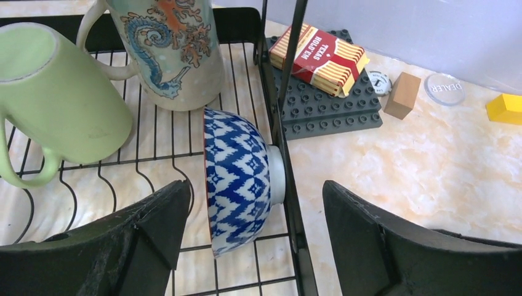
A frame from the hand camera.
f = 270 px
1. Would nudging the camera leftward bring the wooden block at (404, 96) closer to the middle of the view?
no
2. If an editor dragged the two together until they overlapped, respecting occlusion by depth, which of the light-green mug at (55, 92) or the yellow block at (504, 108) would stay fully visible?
the light-green mug
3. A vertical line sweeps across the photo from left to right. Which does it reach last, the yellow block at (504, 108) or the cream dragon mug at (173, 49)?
the yellow block
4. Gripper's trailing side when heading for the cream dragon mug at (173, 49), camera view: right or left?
right
